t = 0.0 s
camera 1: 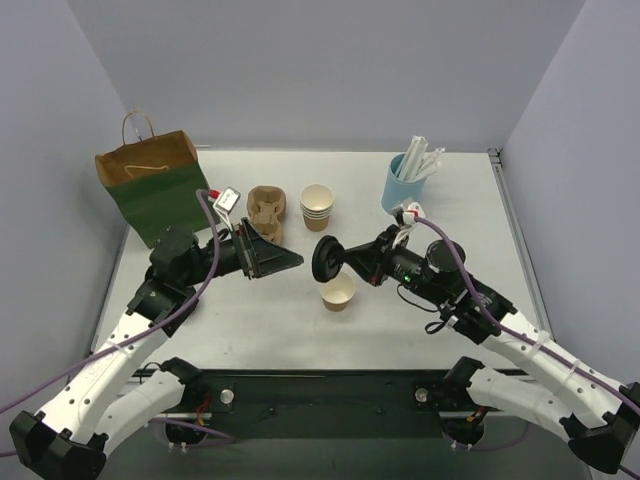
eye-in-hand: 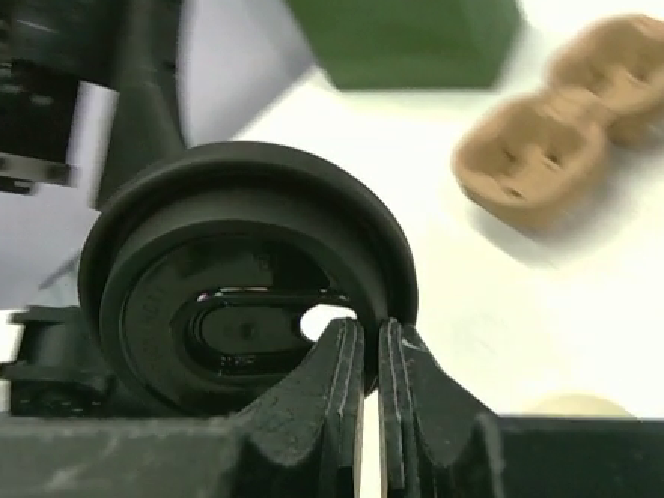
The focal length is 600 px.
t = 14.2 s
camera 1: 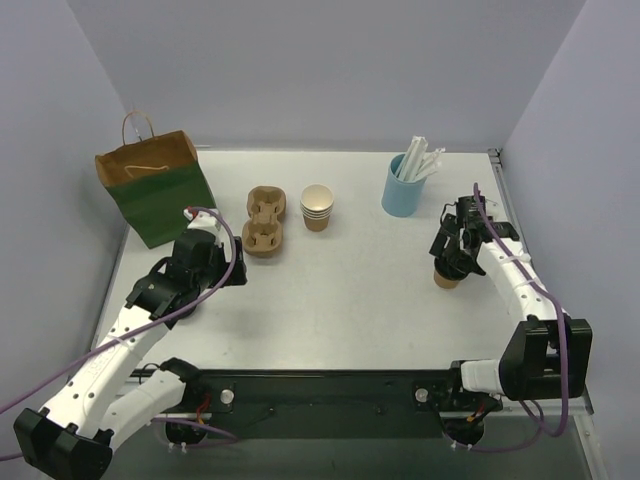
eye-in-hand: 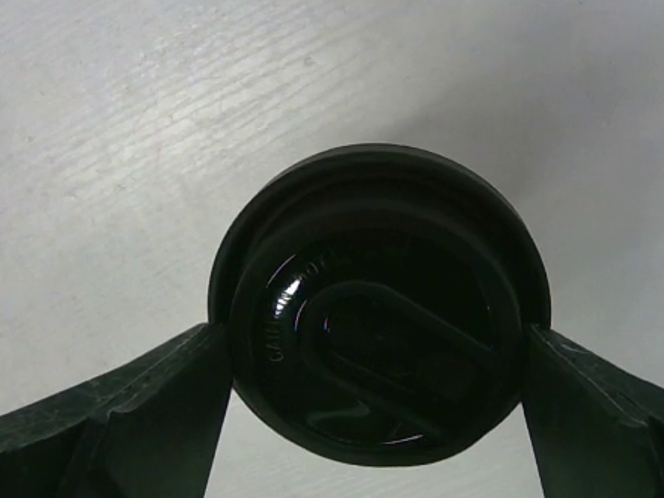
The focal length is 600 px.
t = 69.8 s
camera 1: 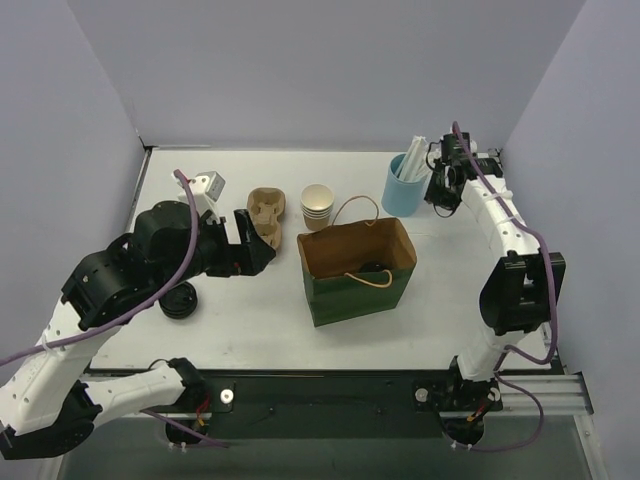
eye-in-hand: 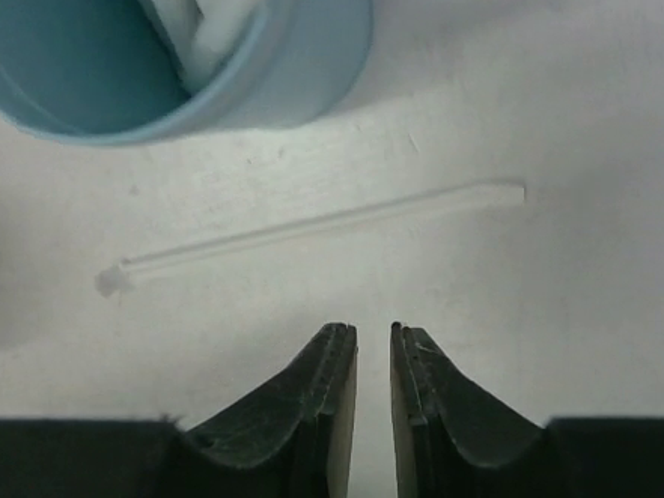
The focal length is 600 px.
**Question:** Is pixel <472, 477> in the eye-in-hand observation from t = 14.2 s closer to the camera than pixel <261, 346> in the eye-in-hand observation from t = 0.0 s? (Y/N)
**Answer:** N

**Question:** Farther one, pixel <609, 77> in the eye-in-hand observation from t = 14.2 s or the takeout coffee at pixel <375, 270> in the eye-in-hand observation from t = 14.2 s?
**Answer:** Pixel <609, 77> in the eye-in-hand observation from t = 14.2 s

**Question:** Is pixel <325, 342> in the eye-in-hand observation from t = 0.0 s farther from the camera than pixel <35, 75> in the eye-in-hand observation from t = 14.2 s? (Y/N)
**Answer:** N

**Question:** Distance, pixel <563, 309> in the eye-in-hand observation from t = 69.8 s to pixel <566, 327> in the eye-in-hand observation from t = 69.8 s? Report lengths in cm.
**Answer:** 1.0 cm

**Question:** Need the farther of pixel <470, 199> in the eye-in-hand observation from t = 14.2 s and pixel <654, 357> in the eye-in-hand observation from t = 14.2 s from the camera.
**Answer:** Pixel <654, 357> in the eye-in-hand observation from t = 14.2 s

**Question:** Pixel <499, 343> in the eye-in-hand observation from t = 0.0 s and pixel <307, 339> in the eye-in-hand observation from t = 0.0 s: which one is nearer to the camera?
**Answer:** Pixel <307, 339> in the eye-in-hand observation from t = 0.0 s

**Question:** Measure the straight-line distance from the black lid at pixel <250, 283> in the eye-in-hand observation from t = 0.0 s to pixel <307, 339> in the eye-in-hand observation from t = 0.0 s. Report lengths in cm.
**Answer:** 2.1 cm

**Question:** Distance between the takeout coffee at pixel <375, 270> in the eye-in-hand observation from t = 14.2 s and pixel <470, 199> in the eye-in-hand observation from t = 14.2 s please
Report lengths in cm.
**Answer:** 2.8 cm

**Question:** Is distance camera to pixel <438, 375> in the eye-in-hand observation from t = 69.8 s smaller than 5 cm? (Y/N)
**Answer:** N

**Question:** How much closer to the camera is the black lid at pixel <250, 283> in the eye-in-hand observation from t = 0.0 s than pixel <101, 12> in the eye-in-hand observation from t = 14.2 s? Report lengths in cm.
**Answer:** 8.6 cm

